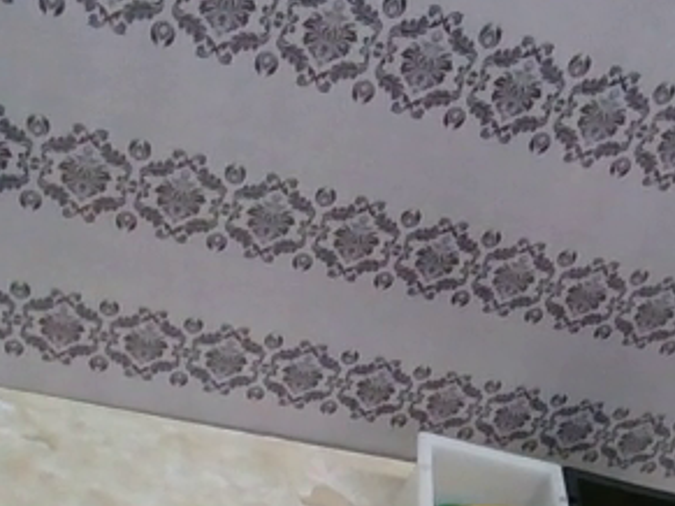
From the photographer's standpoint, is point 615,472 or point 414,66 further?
point 615,472

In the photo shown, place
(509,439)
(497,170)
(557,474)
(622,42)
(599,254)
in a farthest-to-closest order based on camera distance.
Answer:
(509,439) > (557,474) > (599,254) > (497,170) > (622,42)

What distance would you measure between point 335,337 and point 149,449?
0.545 ft

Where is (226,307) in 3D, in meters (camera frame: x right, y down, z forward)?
(-0.079, 0.040, 0.664)

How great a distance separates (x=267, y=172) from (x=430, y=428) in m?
0.273

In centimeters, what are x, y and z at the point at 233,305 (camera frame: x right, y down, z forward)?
(-7.4, 3.9, 66.5)

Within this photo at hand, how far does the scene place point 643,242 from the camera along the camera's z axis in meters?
0.641

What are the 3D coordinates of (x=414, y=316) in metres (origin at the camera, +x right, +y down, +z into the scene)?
(0.057, 0.048, 0.676)

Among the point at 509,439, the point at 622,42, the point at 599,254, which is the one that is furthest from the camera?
the point at 509,439

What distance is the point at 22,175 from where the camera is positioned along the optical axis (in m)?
0.596

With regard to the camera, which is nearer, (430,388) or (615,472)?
(430,388)

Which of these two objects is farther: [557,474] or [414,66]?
[557,474]

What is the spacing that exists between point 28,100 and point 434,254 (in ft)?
0.906

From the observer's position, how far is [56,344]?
68.1 centimetres

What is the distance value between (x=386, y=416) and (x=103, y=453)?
0.222 metres

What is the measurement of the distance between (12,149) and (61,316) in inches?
5.35

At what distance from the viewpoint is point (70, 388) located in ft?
2.318

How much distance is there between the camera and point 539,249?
0.642 meters

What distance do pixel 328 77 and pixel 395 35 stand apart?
0.047 meters

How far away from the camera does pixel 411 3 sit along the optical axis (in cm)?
53.6

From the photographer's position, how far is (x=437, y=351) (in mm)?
696

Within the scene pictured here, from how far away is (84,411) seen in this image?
2.315ft

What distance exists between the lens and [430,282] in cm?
65.7
